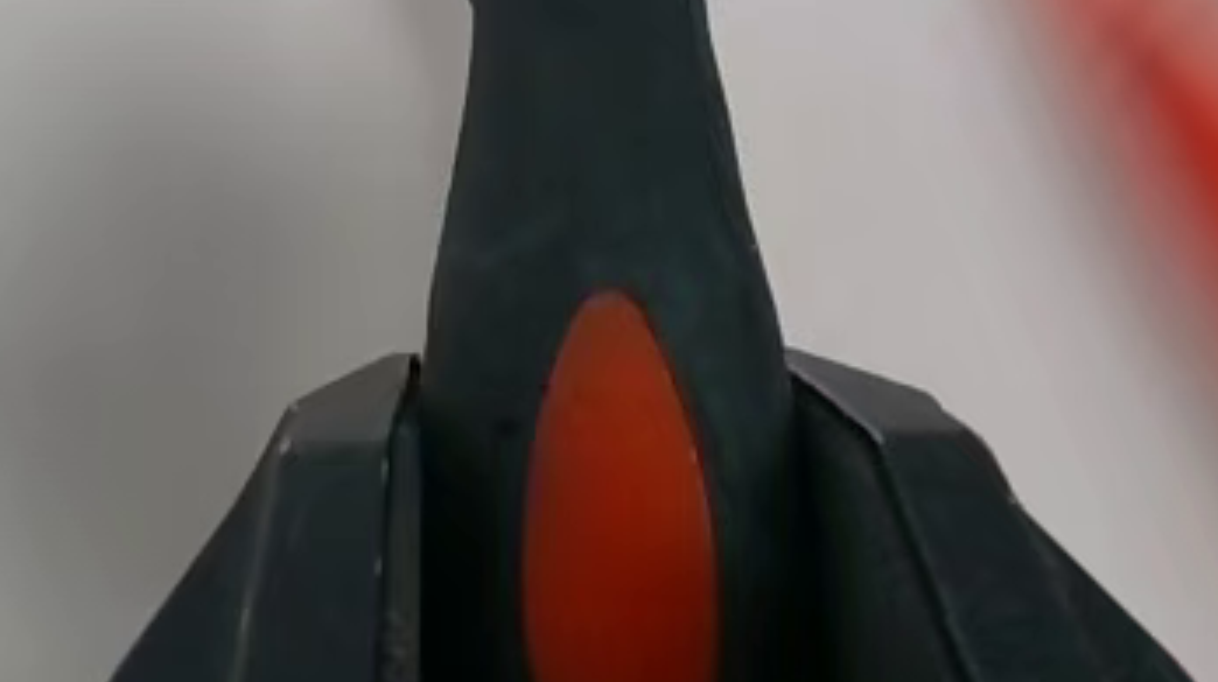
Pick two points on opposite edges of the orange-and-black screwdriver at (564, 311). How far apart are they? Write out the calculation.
Actual size ≈ 2.1 cm
Endpoints: (432, 311), (771, 311)
Size in pixels = 771 - 432 = 339 px
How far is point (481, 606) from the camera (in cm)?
7.7
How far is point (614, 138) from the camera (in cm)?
8.6
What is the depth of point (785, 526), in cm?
7.8
